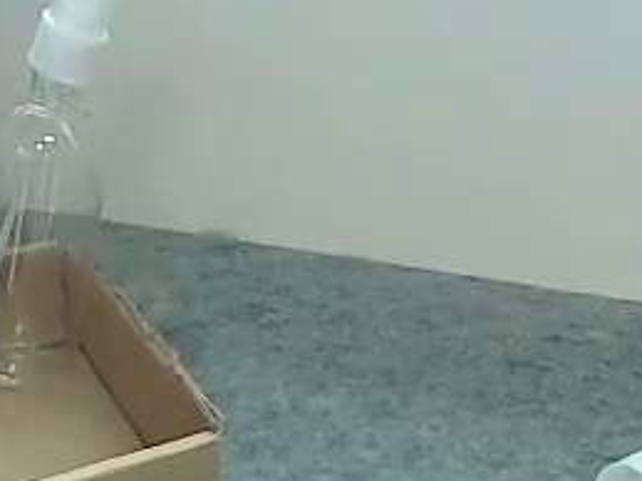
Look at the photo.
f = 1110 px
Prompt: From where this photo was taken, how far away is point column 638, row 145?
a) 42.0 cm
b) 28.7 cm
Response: a

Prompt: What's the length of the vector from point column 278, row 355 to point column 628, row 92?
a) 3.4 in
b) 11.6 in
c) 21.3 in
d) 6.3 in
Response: d

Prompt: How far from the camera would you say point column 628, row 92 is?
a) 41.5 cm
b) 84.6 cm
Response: a

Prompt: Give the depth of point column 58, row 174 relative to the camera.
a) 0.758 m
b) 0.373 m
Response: b

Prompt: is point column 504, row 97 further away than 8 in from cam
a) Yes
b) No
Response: a

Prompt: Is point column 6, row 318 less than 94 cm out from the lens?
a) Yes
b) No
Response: a

